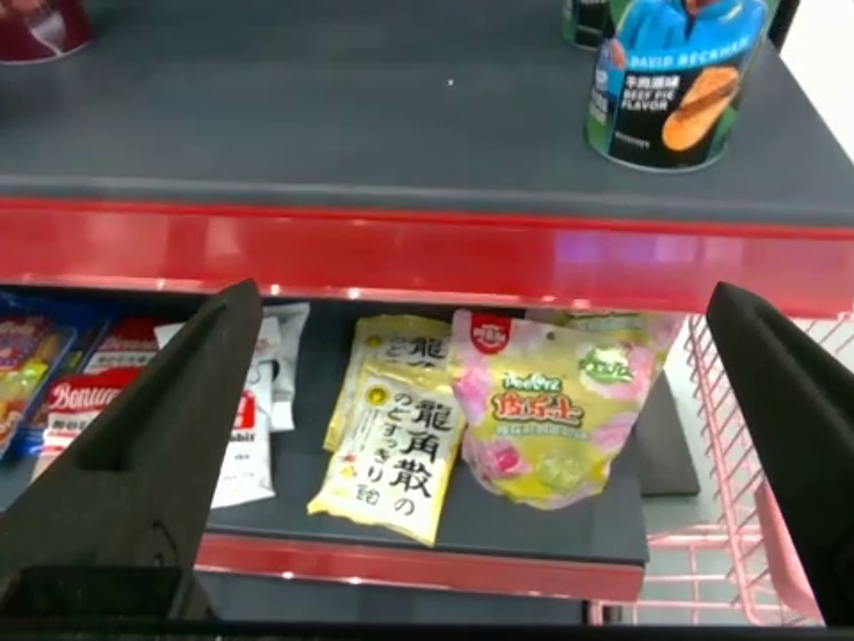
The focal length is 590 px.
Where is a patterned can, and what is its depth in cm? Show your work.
Pixel: (673, 81)
Edges: (604, 50), (735, 97)
Span in the image = √((735 − 604)² + (97 − 50)²) = 139 px
Physical span ≈ 5.6 cm
Depth = focal length × physical span ÷ span in the image = 590 × 5.6 ÷ 139 = 23.8 cm
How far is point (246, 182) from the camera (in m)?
0.261
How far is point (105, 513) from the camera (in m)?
0.070
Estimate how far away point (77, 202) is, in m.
0.266
